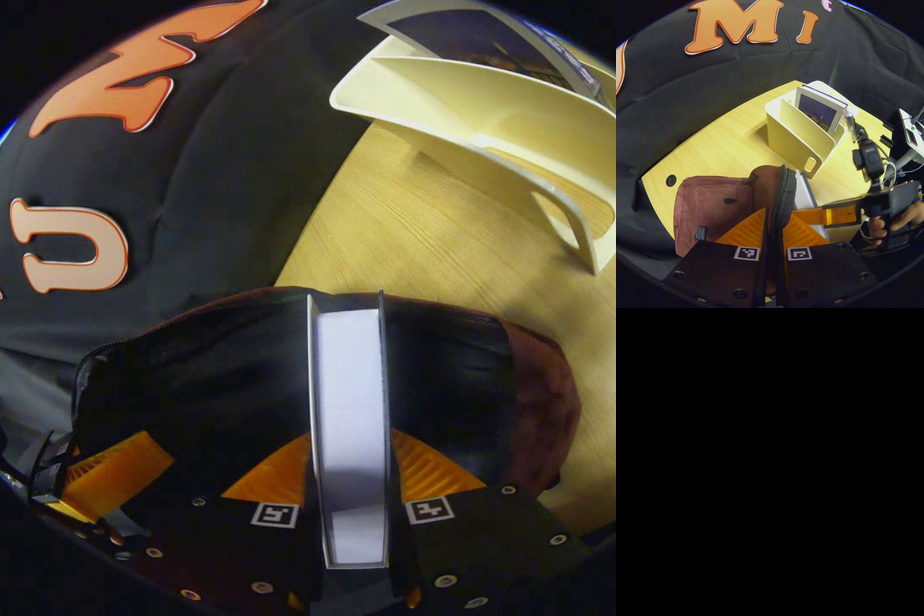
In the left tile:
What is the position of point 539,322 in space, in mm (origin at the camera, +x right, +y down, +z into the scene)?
(208, 14, 183)

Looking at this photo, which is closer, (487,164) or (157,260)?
(487,164)

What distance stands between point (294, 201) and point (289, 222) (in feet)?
0.189

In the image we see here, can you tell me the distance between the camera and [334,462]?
0.102m

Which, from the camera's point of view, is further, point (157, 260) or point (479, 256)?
point (157, 260)

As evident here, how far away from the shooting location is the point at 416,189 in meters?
0.334

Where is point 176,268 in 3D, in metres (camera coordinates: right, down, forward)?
(-0.289, -0.096, 0.541)

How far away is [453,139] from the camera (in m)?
0.118

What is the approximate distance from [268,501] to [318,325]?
9.0cm

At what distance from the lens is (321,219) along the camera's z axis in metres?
0.549

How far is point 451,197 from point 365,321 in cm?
27.1

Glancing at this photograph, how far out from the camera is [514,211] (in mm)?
206

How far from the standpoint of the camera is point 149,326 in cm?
65.4

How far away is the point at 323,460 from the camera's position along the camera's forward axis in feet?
0.340

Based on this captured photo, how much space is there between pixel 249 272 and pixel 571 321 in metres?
0.625

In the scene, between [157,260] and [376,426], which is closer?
[376,426]

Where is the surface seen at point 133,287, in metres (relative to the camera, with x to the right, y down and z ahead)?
(-0.399, -0.054, 0.528)

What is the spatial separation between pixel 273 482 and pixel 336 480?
30mm

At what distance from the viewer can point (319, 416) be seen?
4.47 inches

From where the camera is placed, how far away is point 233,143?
0.367 meters

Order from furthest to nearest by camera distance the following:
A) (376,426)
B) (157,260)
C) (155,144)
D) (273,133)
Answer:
(157,260) → (273,133) → (155,144) → (376,426)

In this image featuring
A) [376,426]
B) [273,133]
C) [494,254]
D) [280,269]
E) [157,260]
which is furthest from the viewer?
[280,269]

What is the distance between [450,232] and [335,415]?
279mm
